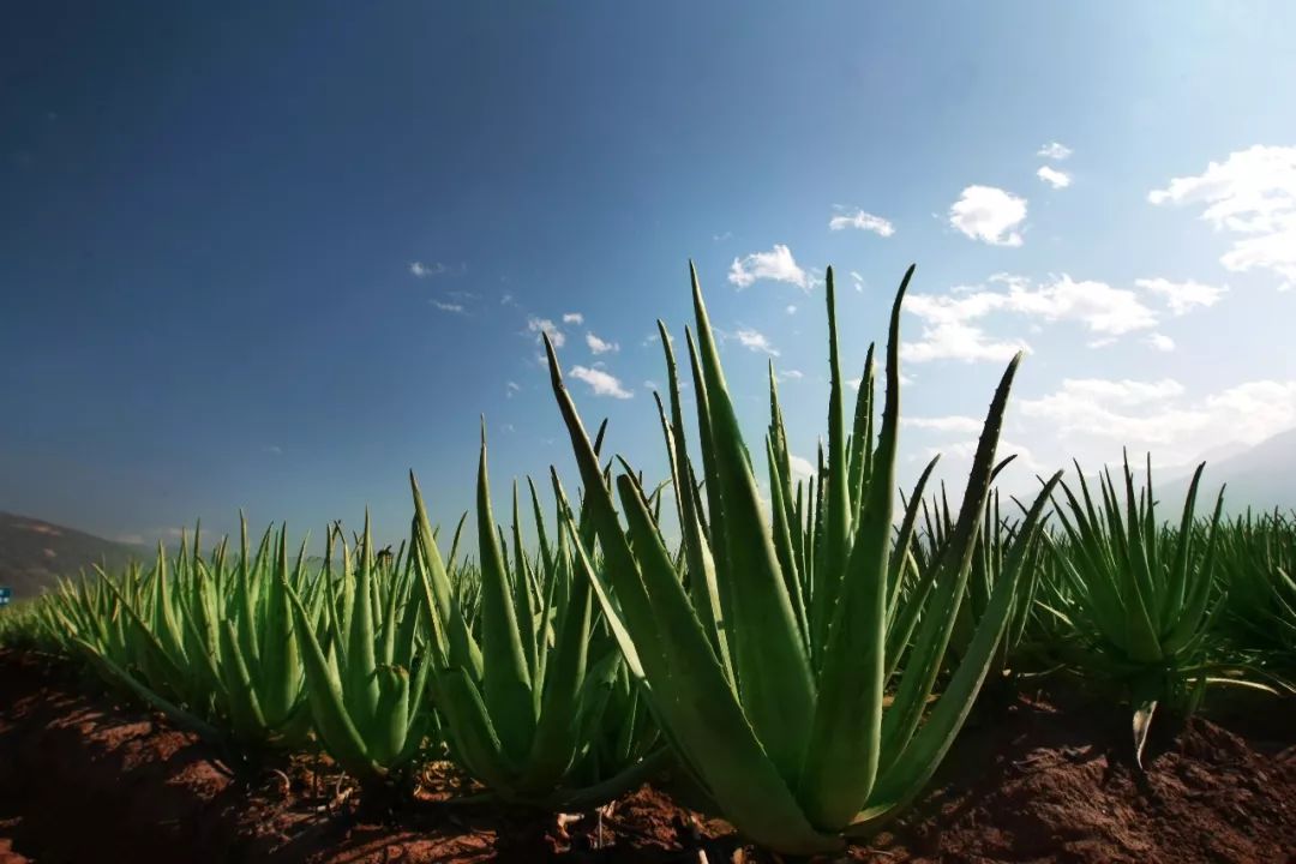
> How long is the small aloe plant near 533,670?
Roughly 0.57 m.
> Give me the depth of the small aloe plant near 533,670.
The camera is 1.30 m from the small aloe plant near 533,670.
